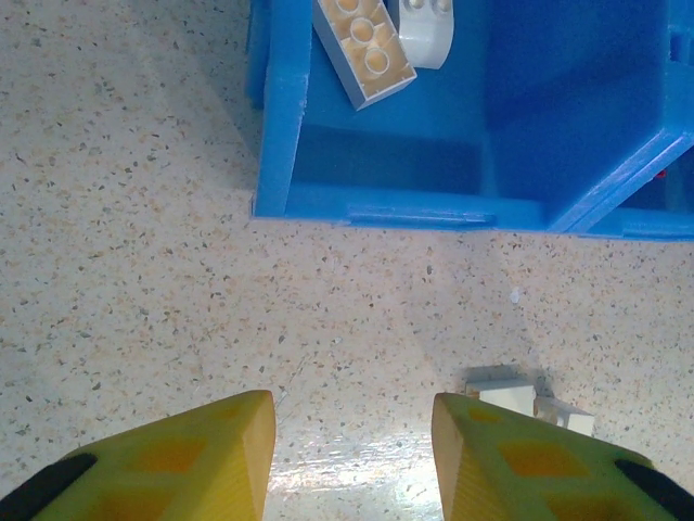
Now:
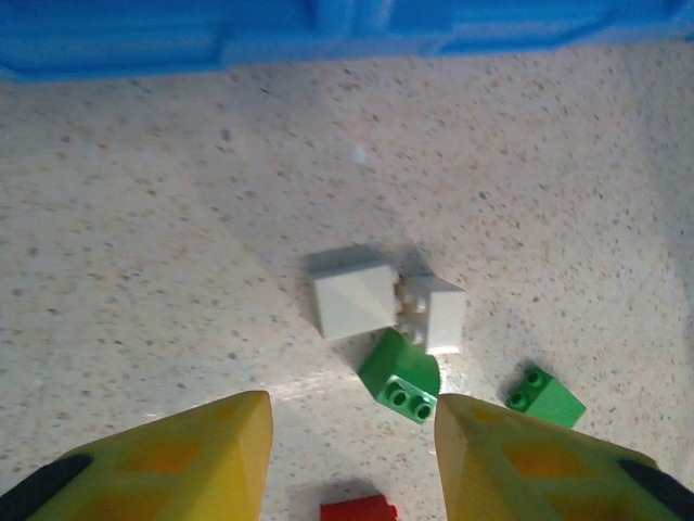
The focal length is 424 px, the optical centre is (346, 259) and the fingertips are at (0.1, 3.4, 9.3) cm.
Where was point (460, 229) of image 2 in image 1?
[576, 362]
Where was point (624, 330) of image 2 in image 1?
out of view
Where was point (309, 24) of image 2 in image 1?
[541, 222]
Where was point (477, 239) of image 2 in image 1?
[588, 371]
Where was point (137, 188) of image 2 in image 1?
[362, 300]
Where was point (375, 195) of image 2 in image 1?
[521, 328]
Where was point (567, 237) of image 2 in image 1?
[654, 378]
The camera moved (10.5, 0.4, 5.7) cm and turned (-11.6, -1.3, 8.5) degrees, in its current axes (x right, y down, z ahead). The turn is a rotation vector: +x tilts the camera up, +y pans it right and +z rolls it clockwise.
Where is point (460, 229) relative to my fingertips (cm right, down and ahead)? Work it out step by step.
Match in image 1: (576, 362)
Lens distortion: small
With the camera's turn undone = (576, 362) rotated by (11.6, 1.3, -8.5) degrees = (590, 240)
Parallax in x = 590 − 460 = 130 px
Pixels from centre = 590 − 346 = 244 px
Depth = (focal length × move right − pixels from centre × move ahead) ÷ parallax = (424 × 10.5 − 244 × 5.7) ÷ 130 = (4452 − 1390.8) ÷ 130 = 3061.2 ÷ 130 = 23.5 cm
Right of the camera = (x − centre x) × depth ÷ focal length = (460 − 346) × 23.5 ÷ 424 = 6.3 cm
Down from the camera = (y − centre y) × depth ÷ focal length = (229 − 259) × 23.5 ÷ 424 = -1.7 cm
From the fingertips = (right, down, depth) − fingertips = (6.3, -1.7, 23.5) − (0.1, 3.4, 9.3) = (6.2, -5.1, 14.2) cm
Between the fingers? no
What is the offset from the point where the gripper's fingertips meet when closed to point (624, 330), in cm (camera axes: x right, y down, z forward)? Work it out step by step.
Match in image 1: out of view, so can't triangulate
Depth by eye ≈ 27.7 cm
Right of the camera ≈ 18.4 cm
Down from the camera ≈ 4.7 cm
From the fingertips = (right, down, depth) − fingertips = (18.4, 4.7, 27.7) − (0.1, 3.4, 9.3) = (18.3, 1.3, 18.4) cm
Between the fingers? no
